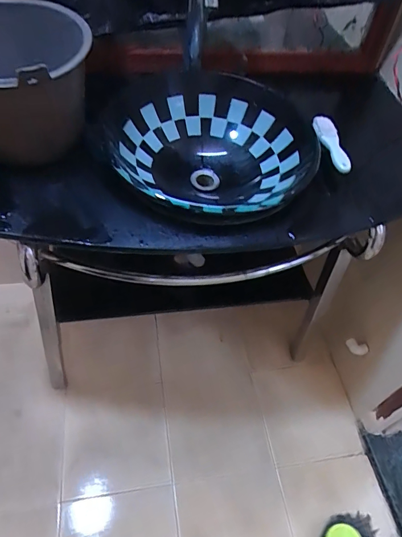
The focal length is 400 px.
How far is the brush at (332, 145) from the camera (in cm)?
76.8
